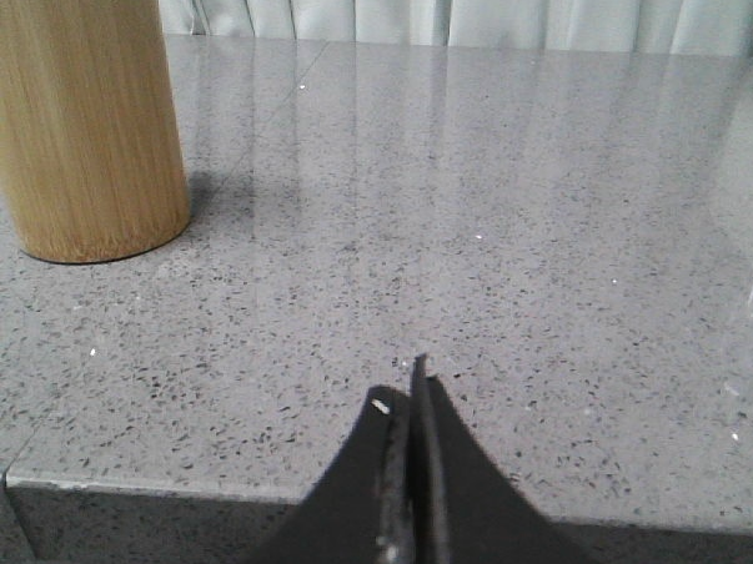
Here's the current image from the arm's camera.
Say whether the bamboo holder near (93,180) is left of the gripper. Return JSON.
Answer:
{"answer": true}
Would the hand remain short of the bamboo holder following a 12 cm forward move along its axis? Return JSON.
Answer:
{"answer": true}
